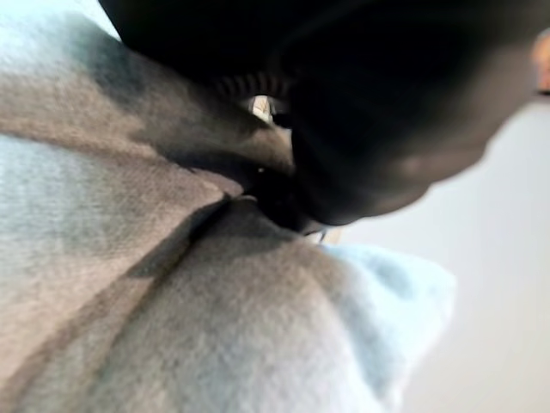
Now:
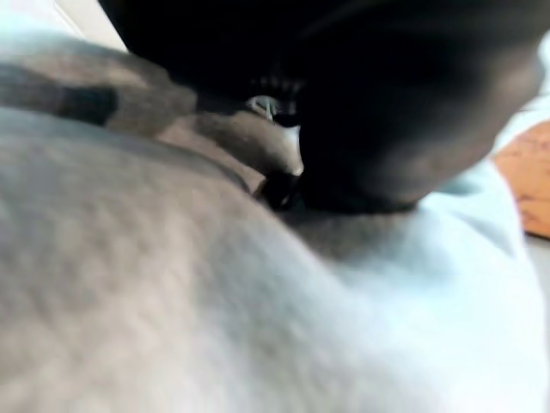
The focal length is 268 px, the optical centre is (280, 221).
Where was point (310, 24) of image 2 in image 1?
on the gripper
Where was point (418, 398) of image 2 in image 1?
out of view
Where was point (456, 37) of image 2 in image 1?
on the gripper
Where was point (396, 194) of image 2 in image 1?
on the gripper
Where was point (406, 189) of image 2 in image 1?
on the gripper
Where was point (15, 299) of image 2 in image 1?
out of view
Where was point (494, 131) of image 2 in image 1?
on the gripper
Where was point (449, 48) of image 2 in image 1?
on the gripper
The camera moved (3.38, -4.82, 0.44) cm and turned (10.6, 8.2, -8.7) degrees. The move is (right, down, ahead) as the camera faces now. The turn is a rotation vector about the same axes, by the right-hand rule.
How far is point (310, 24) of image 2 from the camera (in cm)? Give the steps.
Same point in image 1: it moves with the camera, so can't triangulate
Estimated depth ≈ 4.7 cm
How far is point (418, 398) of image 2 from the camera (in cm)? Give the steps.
Same point in image 1: out of view, so can't triangulate
Estimated depth ≈ 4.3 cm
